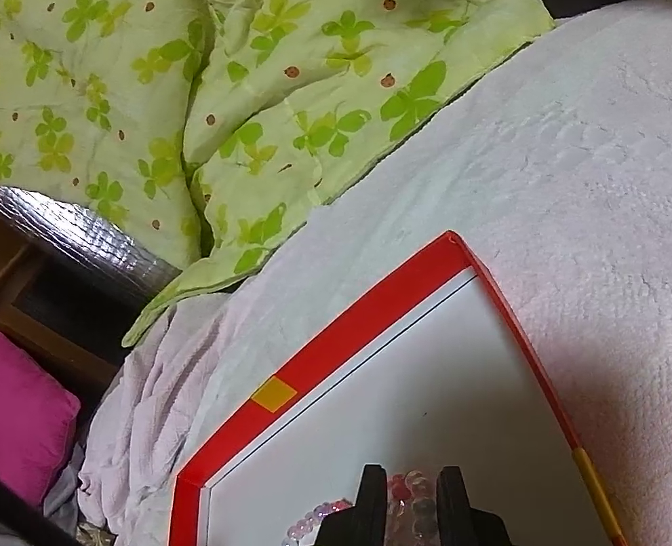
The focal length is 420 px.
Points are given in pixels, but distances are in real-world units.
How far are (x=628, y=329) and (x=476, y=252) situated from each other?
9.9cm

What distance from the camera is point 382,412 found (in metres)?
0.178

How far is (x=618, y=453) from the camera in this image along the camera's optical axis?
9.7 cm

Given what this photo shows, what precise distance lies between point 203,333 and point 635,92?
19.08 inches

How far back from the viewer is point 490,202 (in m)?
0.228

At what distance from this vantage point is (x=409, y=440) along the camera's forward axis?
156mm

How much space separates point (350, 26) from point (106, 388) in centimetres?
83.6

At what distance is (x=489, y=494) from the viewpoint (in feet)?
0.382

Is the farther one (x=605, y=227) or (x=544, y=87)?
(x=544, y=87)

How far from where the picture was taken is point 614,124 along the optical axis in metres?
0.186

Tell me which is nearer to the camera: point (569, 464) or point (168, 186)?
point (569, 464)

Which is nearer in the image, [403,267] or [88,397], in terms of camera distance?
[403,267]

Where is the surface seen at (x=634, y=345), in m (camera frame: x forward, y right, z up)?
(0.114, 0.101, -0.020)

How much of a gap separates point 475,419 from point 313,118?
0.504m

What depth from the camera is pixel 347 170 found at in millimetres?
448

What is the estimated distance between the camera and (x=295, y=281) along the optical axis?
38.4 cm

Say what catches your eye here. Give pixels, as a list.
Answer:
- pale pink bracelet [411,521]

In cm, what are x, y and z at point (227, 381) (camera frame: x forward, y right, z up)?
(39.4, -11.0, -10.2)
